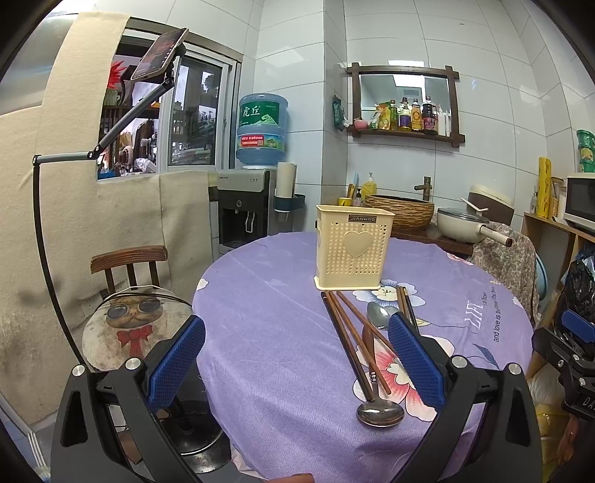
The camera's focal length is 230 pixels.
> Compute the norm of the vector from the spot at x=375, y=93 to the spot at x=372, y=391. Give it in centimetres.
162.6
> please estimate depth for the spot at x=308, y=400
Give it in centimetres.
19.7
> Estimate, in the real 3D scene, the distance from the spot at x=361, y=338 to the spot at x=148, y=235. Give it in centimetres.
96.8
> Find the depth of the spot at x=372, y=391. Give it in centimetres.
20.3
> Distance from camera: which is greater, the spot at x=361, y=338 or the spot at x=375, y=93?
spot at x=375, y=93
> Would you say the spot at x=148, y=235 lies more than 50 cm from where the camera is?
Yes.
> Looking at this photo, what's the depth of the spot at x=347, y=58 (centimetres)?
119.4
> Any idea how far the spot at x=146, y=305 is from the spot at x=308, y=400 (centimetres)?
51.5
